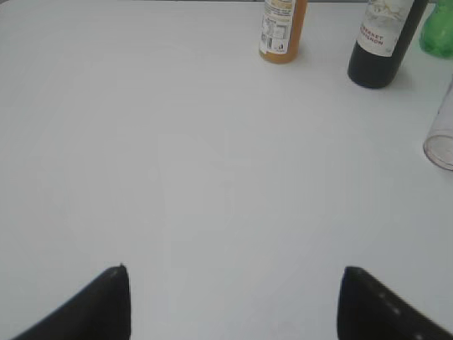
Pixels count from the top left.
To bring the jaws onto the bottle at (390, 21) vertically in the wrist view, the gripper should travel 85 mm up.
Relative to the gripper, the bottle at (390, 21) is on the right.
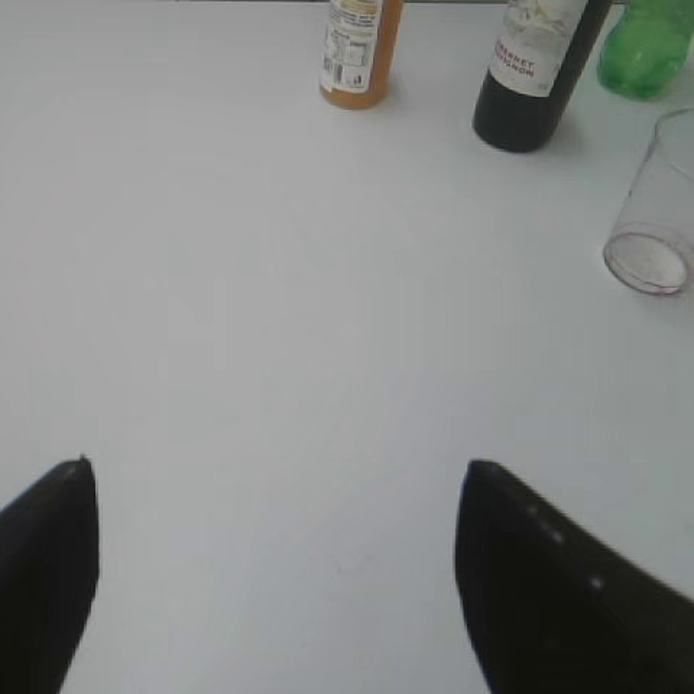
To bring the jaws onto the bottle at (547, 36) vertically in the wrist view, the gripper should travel 85 mm up.
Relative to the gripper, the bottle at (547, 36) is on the right.
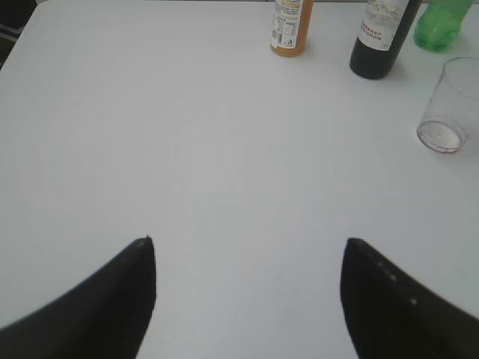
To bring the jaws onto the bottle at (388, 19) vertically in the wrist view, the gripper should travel 85 mm up.
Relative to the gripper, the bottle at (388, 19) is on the right.
